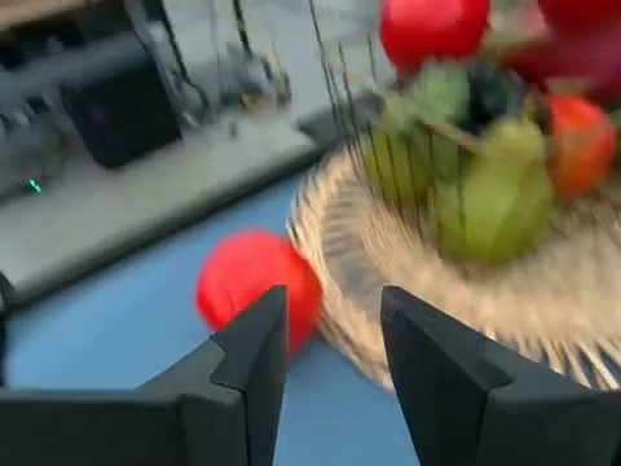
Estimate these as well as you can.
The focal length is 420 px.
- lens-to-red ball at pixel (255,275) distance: 0.24 meters
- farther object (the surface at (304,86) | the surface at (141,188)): The surface at (304,86)
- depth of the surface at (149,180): 2.08 meters
